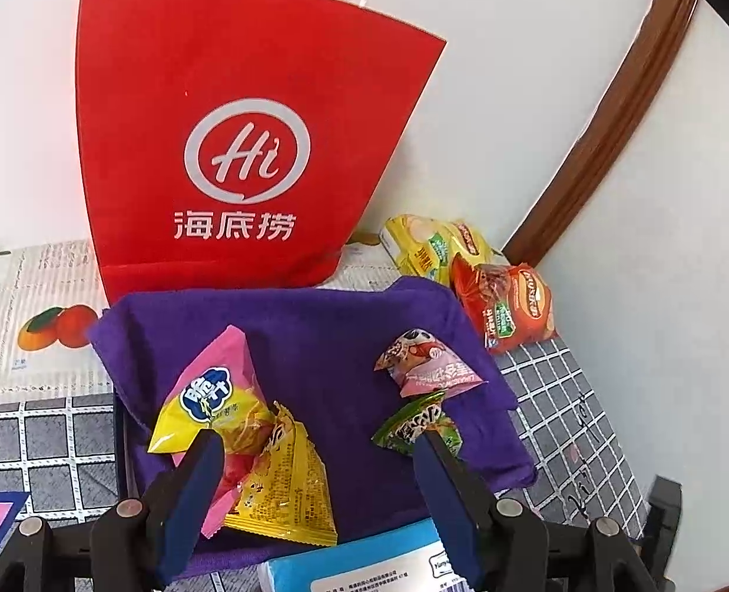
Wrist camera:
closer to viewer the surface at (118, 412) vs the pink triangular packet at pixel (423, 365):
surface at (118, 412)
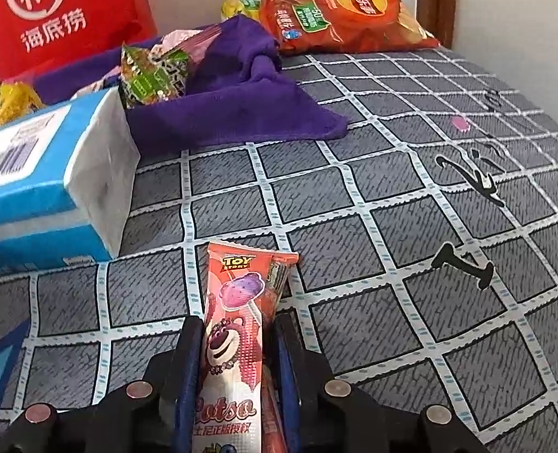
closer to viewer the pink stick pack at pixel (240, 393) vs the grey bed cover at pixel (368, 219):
pink stick pack
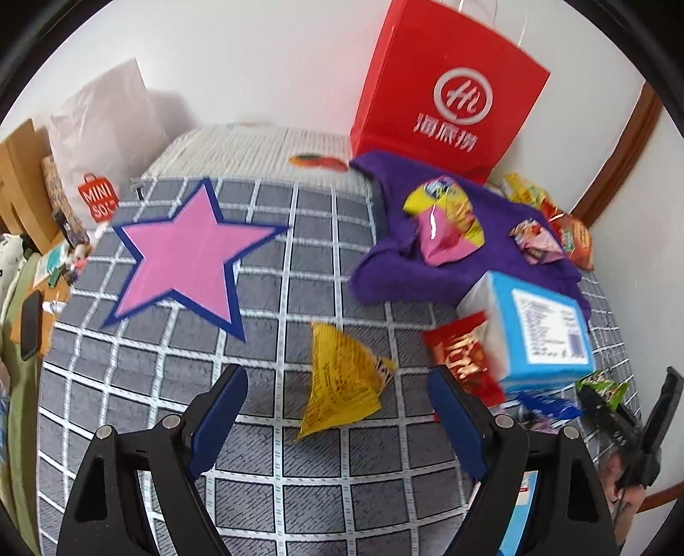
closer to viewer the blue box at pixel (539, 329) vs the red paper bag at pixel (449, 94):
blue box
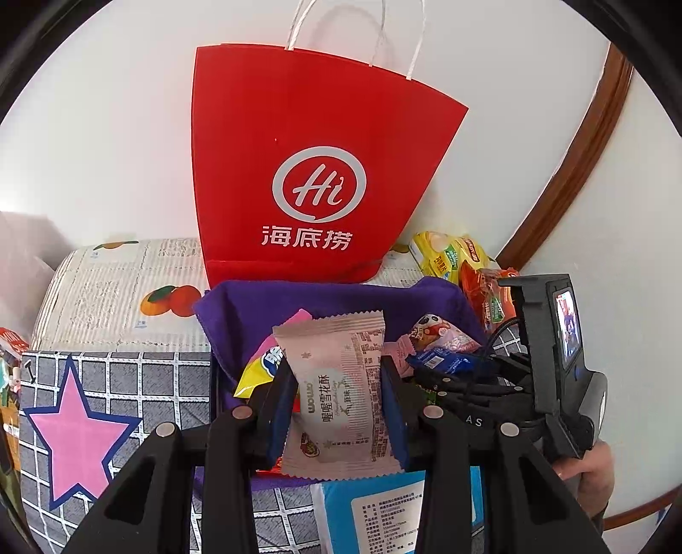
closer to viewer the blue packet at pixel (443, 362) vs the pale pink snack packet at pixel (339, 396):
pale pink snack packet
